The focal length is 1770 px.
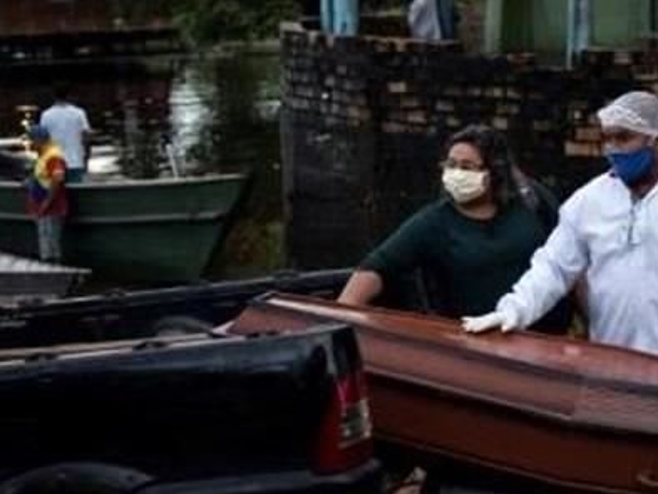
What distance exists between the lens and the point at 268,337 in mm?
5086

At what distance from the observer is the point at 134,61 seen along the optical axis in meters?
54.4

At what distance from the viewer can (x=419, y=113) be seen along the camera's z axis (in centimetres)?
1568

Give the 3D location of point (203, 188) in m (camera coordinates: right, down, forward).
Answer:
(-1.22, -0.57, 17.20)

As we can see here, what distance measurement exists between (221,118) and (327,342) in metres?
35.3

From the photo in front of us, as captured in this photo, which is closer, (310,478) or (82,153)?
(310,478)

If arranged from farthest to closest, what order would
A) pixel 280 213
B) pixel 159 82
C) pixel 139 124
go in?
pixel 159 82
pixel 139 124
pixel 280 213

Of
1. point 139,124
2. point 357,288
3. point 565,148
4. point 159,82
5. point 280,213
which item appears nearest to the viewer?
point 357,288

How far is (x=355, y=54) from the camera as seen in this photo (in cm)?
1639

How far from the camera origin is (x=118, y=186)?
17299 millimetres

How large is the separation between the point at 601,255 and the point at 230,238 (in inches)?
556

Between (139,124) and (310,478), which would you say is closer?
(310,478)

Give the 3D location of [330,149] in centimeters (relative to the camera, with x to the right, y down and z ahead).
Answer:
(2, -95, 1727)

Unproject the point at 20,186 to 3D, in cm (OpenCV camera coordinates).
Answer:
(-312, -61, 1803)

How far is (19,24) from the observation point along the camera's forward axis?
56.2 metres

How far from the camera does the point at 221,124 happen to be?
127ft

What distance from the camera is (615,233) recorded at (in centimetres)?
564

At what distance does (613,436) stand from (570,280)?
73 centimetres

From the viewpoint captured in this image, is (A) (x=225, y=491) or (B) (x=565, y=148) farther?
(B) (x=565, y=148)

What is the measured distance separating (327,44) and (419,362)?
11.8m

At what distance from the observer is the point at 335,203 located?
17.6m

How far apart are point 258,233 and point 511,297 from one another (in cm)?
1527

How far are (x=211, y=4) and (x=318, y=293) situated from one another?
32.4m
